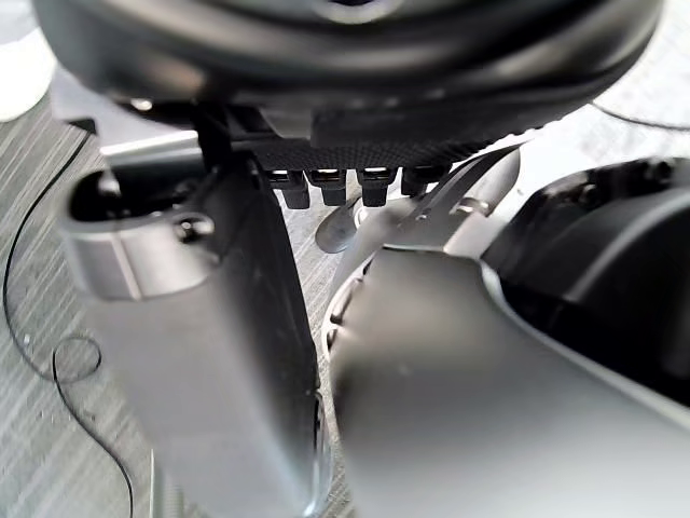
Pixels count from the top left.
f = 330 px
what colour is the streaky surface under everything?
grey
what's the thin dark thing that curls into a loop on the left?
a wire or cord
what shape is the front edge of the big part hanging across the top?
it's rounded.
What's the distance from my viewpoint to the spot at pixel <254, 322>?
roughly 5.3 centimetres
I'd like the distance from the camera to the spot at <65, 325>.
roughly 61.6 centimetres
